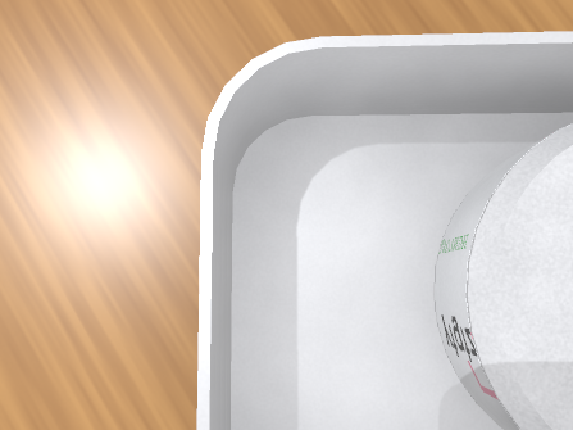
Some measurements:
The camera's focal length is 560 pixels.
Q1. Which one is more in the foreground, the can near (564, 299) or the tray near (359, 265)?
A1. can

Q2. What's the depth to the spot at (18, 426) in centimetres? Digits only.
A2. 15.0

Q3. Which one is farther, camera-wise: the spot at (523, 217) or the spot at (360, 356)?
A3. spot at (360, 356)

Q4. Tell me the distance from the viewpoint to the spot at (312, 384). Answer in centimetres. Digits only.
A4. 15.0

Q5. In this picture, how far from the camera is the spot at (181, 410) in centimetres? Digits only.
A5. 15.1

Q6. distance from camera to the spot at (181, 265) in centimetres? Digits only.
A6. 15.7

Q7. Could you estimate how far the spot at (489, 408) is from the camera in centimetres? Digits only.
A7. 13.5

